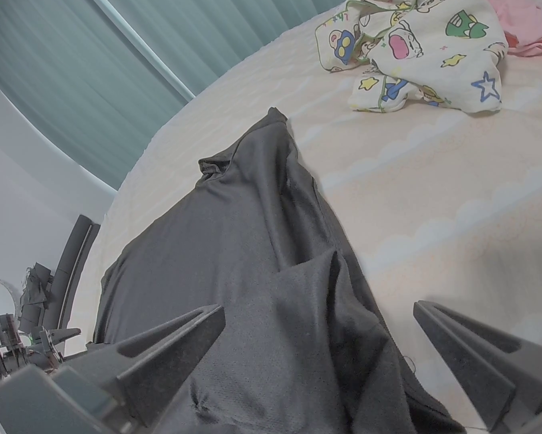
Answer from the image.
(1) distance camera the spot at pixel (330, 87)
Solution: 25.4 cm
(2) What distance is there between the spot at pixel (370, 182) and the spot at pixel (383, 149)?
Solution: 3.5 cm
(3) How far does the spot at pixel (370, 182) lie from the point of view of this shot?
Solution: 14.7 cm
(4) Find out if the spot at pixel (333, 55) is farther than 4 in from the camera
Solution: yep
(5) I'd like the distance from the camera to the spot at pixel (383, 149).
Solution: 15.1 cm
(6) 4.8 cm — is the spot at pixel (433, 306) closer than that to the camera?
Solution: nope
